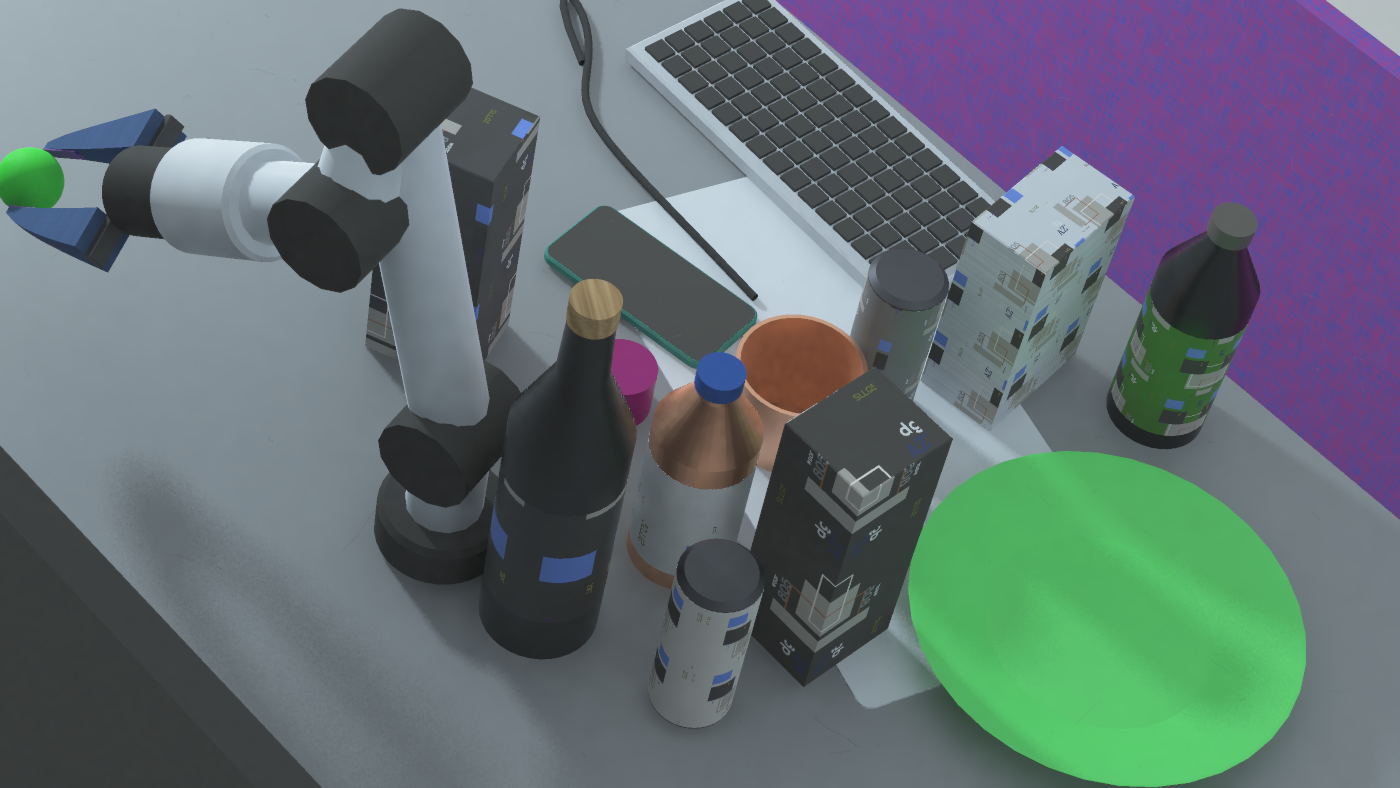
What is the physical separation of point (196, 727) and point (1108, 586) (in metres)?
0.918

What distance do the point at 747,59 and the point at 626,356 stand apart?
323 mm

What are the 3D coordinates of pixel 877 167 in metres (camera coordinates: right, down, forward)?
(0.127, -0.163, 2.169)

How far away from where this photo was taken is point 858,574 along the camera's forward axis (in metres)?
1.825

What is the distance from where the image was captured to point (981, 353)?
79.14 inches

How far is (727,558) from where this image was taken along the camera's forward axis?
5.856ft

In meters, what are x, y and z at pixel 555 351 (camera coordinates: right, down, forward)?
(-0.098, -0.029, 2.041)

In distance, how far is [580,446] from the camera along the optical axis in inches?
68.11

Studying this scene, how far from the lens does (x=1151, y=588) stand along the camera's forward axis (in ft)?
6.500

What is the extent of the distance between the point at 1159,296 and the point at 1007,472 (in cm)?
15.3

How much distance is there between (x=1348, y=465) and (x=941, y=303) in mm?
607

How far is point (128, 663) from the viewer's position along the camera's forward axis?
1207mm

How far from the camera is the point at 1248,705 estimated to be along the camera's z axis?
192.0 cm

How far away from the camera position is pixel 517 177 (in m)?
1.903

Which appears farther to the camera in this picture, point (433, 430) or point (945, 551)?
point (945, 551)

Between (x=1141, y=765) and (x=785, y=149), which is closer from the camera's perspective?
(x=1141, y=765)

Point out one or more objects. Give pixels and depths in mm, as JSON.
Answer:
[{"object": "keyboard", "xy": [812, 134], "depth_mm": 2180}, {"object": "bottle", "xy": [1187, 333], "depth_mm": 1975}]

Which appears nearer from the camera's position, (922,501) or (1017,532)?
(922,501)
